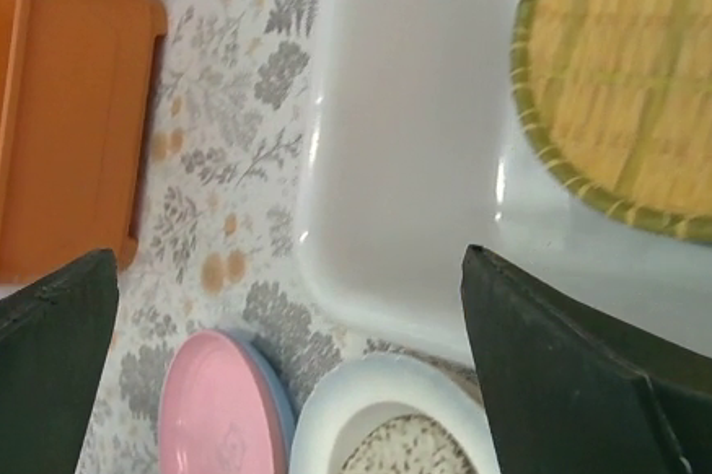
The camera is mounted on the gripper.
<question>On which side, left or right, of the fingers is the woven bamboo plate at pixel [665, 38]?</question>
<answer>Right</answer>
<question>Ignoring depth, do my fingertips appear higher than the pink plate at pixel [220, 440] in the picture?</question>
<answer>Yes</answer>
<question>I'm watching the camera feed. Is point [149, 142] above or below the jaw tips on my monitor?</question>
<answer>Above</answer>
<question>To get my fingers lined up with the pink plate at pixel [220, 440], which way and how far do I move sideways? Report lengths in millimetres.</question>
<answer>Left 63 mm</answer>
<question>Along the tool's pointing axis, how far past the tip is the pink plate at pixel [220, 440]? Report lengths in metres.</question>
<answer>0.098 m</answer>
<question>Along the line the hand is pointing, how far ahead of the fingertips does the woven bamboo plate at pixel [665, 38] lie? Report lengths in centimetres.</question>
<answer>13.9 cm</answer>
